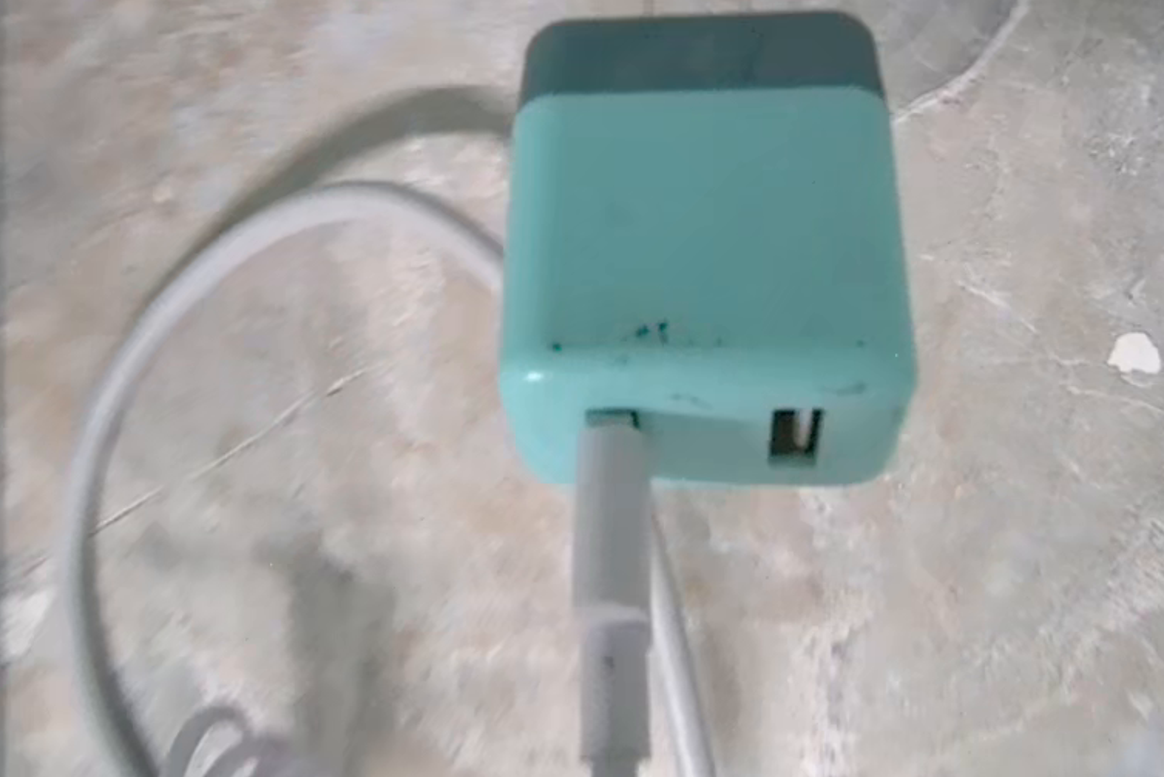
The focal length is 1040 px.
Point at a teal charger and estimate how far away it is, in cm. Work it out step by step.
Location: (704, 230)
Edge pixels: (707, 16), (707, 482)
Size in the image = 482 - 16 = 466 px
Physical size: about 4.6 cm
Distance from the camera = focal length * physical size / size in the image = 1040 * 4.6 / 466 = 10.3 cm
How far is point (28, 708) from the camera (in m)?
0.237
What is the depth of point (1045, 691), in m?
0.195
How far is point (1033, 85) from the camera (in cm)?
19.7
